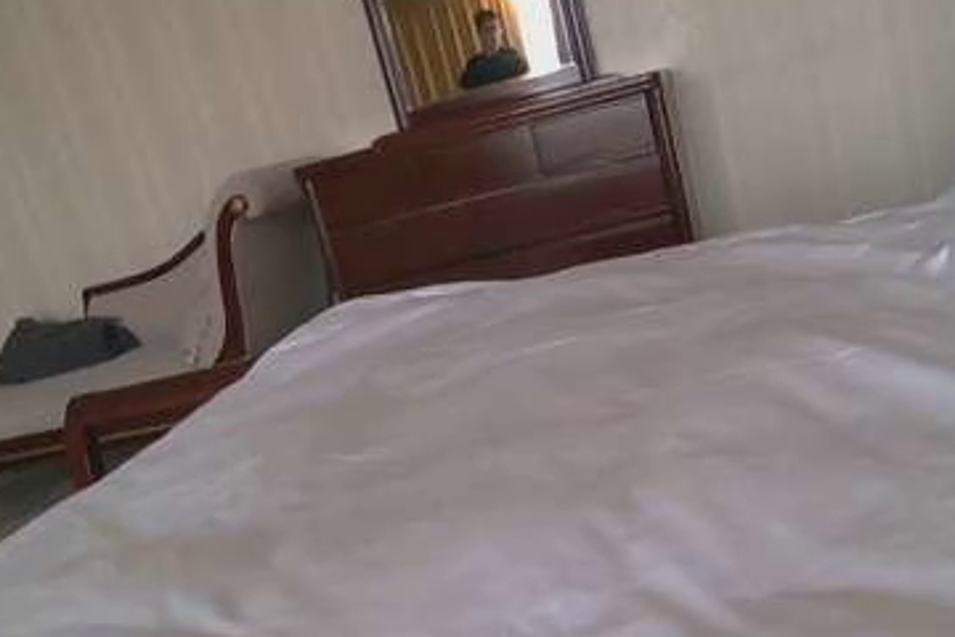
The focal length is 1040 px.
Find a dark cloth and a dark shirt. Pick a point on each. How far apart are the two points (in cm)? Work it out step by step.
Dark cloth: pixel (38, 351), depth ~ 367.6 cm
Dark shirt: pixel (492, 67), depth ~ 343.5 cm
Gap across the image ~ 186.4 cm
Depth gap = 367.6 - 343.5 = 24.1 cm
Distance = sqrt(gap across the image**2 + depth gap**2) = sqrt(186.4**2 + 24.1**2) = 188.0 cm
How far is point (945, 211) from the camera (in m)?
1.45
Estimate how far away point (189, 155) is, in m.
3.76
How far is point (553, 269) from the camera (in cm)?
318.1
